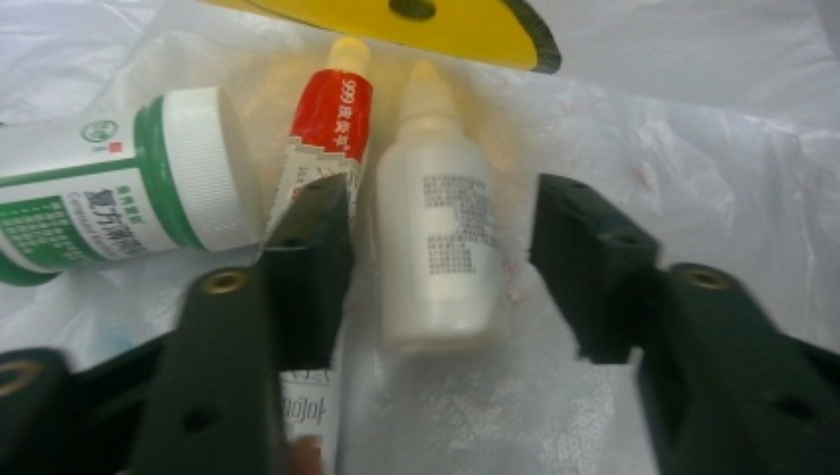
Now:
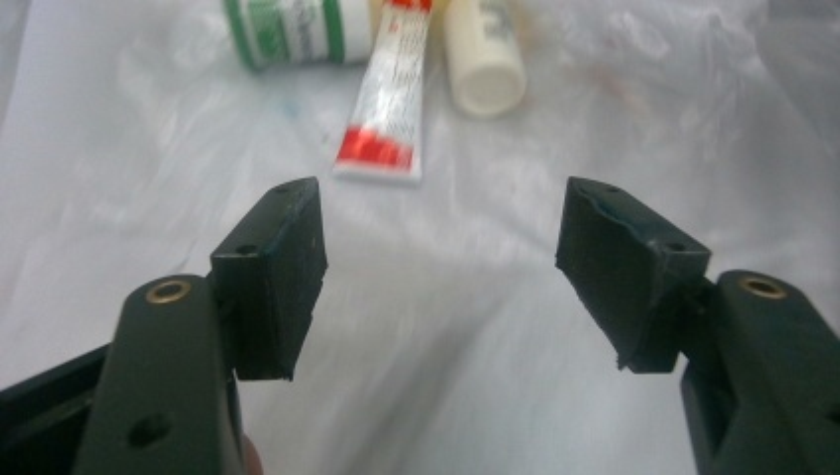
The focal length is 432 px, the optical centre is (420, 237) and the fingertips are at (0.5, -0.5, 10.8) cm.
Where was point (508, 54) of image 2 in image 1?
[473, 296]
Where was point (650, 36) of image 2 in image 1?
[695, 161]
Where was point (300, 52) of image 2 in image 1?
[123, 252]
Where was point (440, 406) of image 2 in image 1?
out of view
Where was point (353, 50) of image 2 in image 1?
[217, 243]
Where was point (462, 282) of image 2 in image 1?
out of view
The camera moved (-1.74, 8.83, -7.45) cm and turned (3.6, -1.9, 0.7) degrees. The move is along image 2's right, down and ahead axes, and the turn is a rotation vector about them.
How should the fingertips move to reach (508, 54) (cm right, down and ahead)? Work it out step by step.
Match in image 1: (473, 296)
Lens distortion: small
Corrected for the turn = (473, 296) rotated by (-3.6, 1.9, -0.7) degrees = (489, 324)
Parallax in y = 324 - 54 = 270 px
Pixels from centre = 324 - 237 = 87 px
Depth = (focal length · move down - pixels from centre · move ahead) / parallax = (432 · 8.83 - 87 · (-7.45)) / 270 = (3814.56 - (-648.15)) / 270 = 4462.71 / 270 = 16.5 cm
Right of the camera = (x - centre x) · depth / focal length = (508 - 420) · 16.5 / 432 = 3.4 cm
Down from the camera = (y - centre y) · depth / focal length = (54 - 237) · 16.5 / 432 = -7.0 cm
Offset = (right, down, depth) - fingertips = (3.4, -7.0, 16.5) - (0.5, -0.5, 10.8) = (2.9, -6.5, 5.7) cm
Between the fingers? no
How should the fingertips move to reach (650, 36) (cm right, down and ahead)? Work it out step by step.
Match in image 1: (695, 161)
Lens distortion: small
Corrected for the turn = (695, 161) rotated by (-3.6, 1.9, -0.7) degrees = (712, 184)
Parallax in y = 184 - 36 = 148 px
Pixels from centre = 184 - 237 = -53 px
Depth = (focal length · move down - pixels from centre · move ahead) / parallax = (432 · 8.83 - (-53) · (-7.45)) / 148 = (3814.56 - 394.85) / 148 = 3419.71 / 148 = 23.1 cm
Right of the camera ≈ 12.5 cm
Down from the camera ≈ -10.9 cm
Offset = (right, down, depth) - fingertips = (12.5, -10.9, 23.1) - (0.5, -0.5, 10.8) = (12.0, -10.4, 12.3) cm
Between the fingers? no
